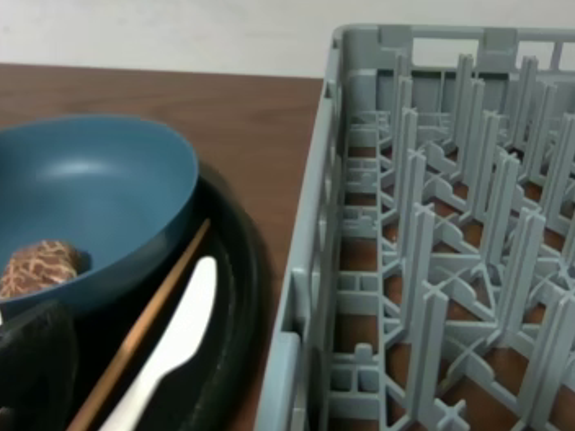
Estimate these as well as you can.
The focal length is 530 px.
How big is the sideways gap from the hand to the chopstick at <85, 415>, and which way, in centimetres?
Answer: About 12.4 cm to the left.
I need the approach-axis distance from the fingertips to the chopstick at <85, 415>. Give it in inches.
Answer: Approx. 4.1 in.
